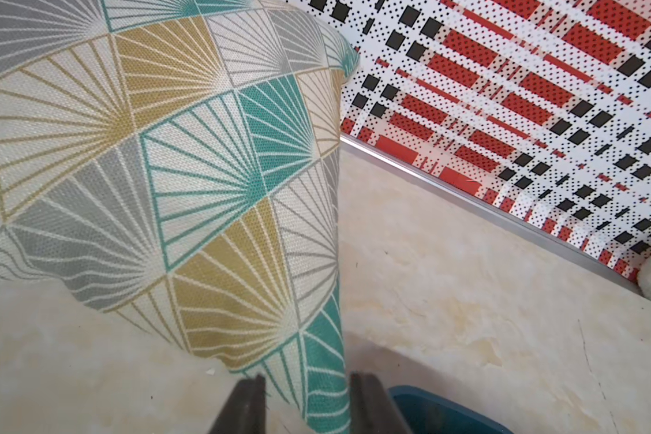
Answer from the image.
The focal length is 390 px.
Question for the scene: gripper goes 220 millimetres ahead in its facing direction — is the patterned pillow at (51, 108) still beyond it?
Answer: no
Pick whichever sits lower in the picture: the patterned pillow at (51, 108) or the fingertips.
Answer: the fingertips
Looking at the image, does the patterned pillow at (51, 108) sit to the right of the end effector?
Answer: no
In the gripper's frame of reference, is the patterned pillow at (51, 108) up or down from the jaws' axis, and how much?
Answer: up by 23 millimetres
